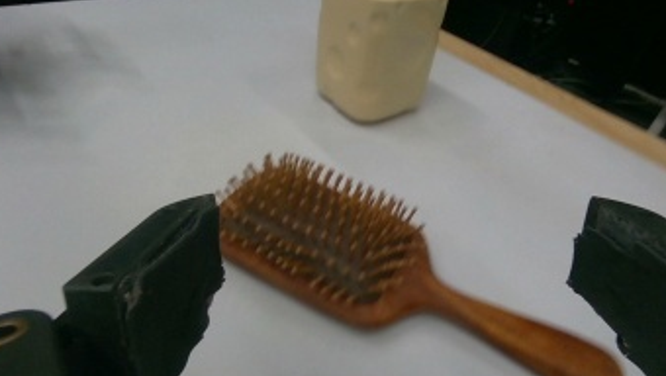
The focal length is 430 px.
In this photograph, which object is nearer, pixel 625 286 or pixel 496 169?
pixel 625 286

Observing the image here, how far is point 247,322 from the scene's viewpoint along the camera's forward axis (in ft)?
0.74

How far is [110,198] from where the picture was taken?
285 mm

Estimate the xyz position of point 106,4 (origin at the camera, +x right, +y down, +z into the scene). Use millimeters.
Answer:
(-272, -221, 526)

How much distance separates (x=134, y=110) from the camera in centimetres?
36.3

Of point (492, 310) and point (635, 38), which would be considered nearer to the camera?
point (492, 310)

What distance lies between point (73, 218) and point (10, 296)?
0.06 m

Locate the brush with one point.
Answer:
[380,257]

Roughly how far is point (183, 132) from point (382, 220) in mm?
188

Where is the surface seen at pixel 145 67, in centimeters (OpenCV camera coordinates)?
(-17.9, -11.6, 41.9)

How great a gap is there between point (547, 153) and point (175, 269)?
1.206ft

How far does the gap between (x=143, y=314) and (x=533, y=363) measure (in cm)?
20.5

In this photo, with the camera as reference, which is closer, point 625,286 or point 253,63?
point 625,286

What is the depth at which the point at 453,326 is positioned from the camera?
9.09 inches

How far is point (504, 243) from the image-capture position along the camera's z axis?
0.923ft

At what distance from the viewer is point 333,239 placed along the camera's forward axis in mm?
233

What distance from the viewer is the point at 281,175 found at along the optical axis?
262mm

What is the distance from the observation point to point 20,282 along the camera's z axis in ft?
0.76
